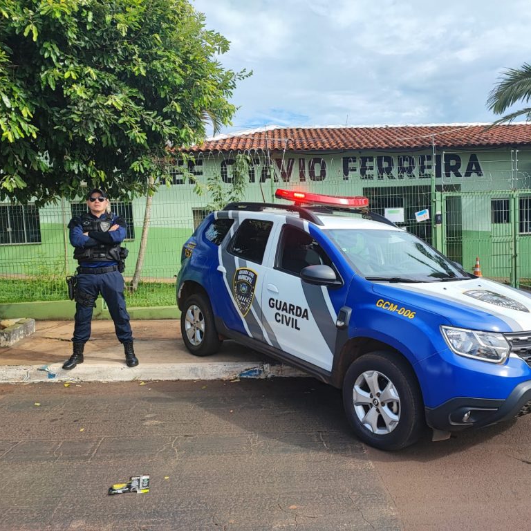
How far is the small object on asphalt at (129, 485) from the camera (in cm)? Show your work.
Edge pixels: (108, 488), (150, 486)
Real size ≈ 26.6 cm
Apparent size = √((150 - 108)² + (488 - 486)²) = 42 px
Focal length ≈ 500 px
Distance from the camera = focal length · real size / apparent size = 500 · 26.6 / 42 = 316.7 cm
